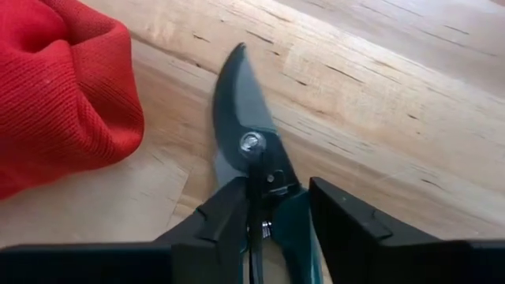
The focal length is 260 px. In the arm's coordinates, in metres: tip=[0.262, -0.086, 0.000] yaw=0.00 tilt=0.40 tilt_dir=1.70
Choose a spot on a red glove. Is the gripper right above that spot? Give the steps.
Red glove: at (54, 87)
Where the gripper would land: (283, 185)
Offset right in the image ≈ -0.064 m
Offset up in the image ≈ 0.032 m
Image right, in the arm's axes = (cos(yaw), sin(yaw)) = (cos(0.00), sin(0.00)) = (1.000, 0.000)
Image up, in the arm's axes = (-sin(yaw), cos(yaw)) = (0.000, 1.000)
Move = offset right × image right + offset up × image up = -0.064 × (1.000, 0.000) + 0.032 × (0.000, 1.000) = (-0.064, 0.032) m
Target = tip + move = (0.262, -0.086) + (-0.064, 0.032) = (0.198, -0.054) m
Distance to move = √((-0.064)² + 0.032²) = 0.072 m
Lined up (within 0.02 m)? 0.072 ≥ 0.02, so no
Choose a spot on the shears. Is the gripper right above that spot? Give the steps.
Shears: at (252, 170)
Where the gripper would land: (283, 185)
Offset right in the image ≈ -0.013 m
Offset up in the image ≈ 0.006 m
Image right, in the arm's axes = (cos(yaw), sin(yaw)) = (cos(0.00), sin(0.00)) = (1.000, 0.000)
Image up, in the arm's axes = (-sin(yaw), cos(yaw)) = (0.000, 1.000)
Move = offset right × image right + offset up × image up = -0.013 × (1.000, 0.000) + 0.006 × (0.000, 1.000) = (-0.013, 0.006) m
Target = tip + move = (0.262, -0.086) + (-0.013, 0.006) = (0.249, -0.080) m
Distance to move = √((-0.013)² + 0.006²) = 0.014 m
Lined up (within 0.02 m)? 0.014 < 0.02, so yes
